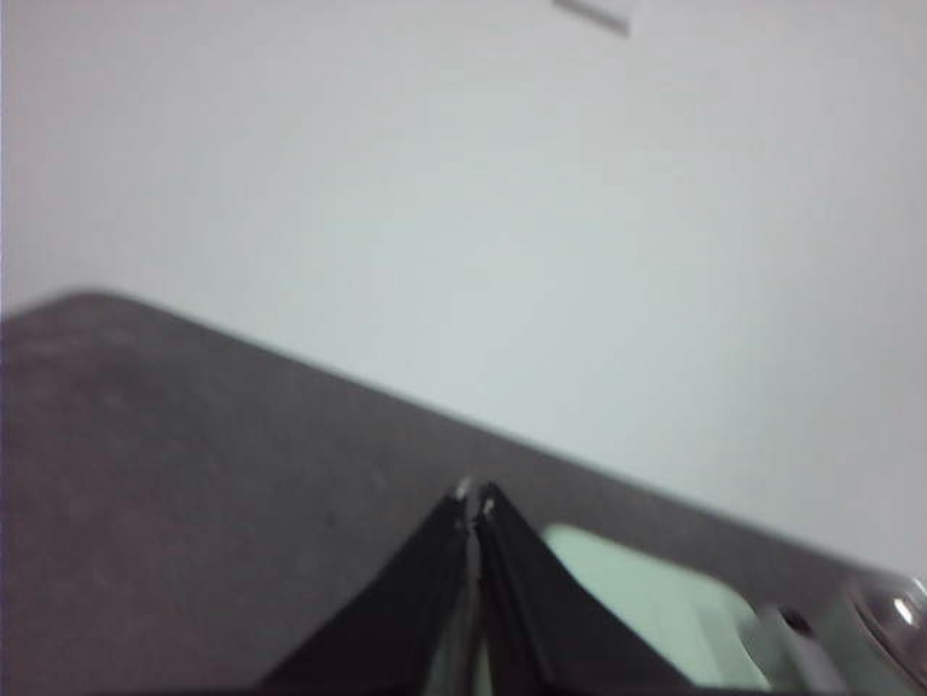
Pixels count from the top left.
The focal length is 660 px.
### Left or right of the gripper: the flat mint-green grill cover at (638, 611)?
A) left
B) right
B

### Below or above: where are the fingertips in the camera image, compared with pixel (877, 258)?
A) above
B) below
B

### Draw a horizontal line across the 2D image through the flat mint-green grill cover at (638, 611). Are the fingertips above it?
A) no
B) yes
B

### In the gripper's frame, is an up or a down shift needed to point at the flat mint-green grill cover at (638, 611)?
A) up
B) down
B

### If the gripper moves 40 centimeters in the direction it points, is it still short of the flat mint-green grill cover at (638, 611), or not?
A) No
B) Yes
A

